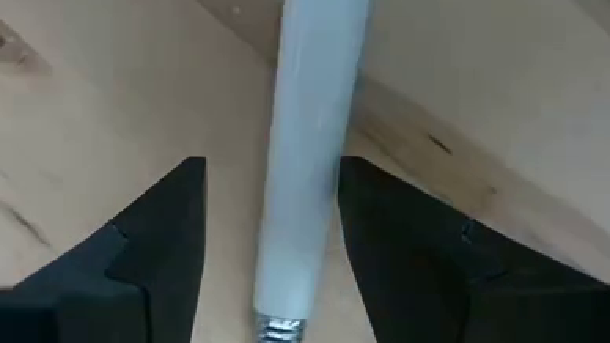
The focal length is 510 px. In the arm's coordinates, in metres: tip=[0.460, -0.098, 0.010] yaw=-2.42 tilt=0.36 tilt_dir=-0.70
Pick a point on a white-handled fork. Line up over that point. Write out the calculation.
White-handled fork: pixel (316, 85)
Spot straight below the gripper: (286, 180)
Error right in the picture ≈ 0.006 m
Error up in the picture ≈ 0.021 m
Picture right, in the arm's axes = (cos(yaw), sin(yaw)) = (cos(-2.42), sin(-2.42)) = (-0.751, -0.661)
Picture up, in the arm's axes = (-sin(yaw), cos(yaw)) = (0.661, -0.751)
Move = error right × picture right + error up × picture up = 0.006 × (-0.751, -0.661) + 0.021 × (0.661, -0.751) = (0.009, -0.020) m
New position = tip + move = (0.460, -0.098) + (0.009, -0.020) = (0.469, -0.118) m
Distance to move = √(0.009² + (-0.020)²) = 0.022 m
Lined up to begin with (within 0.02 m)? 0.022 ≥ 0.02, so no
